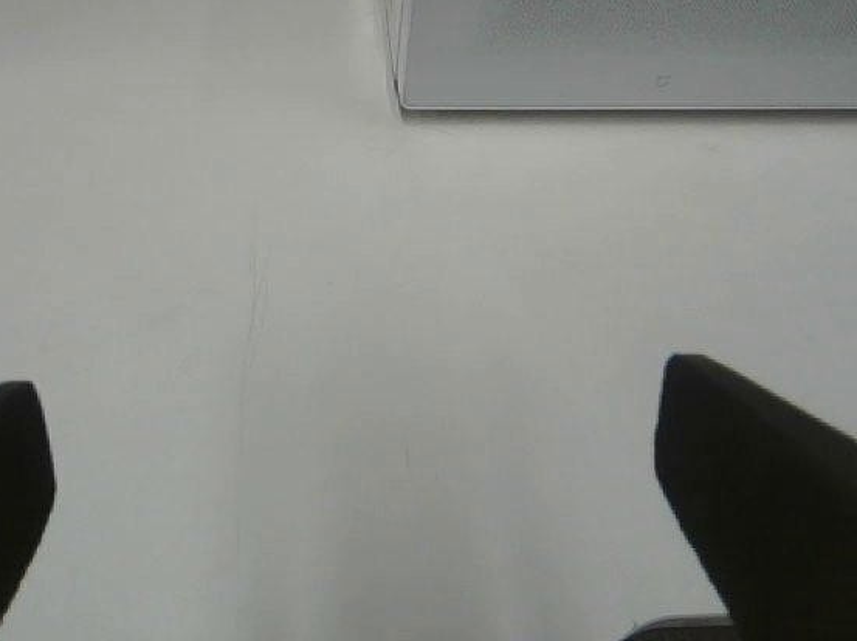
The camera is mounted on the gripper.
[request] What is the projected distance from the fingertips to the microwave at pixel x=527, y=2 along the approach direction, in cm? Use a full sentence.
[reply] The axial distance from the jaws to the microwave at pixel x=527, y=2 is 39.0 centimeters.
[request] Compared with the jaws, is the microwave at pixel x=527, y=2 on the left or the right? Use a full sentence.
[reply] To center on the microwave at pixel x=527, y=2, the arm must translate right.
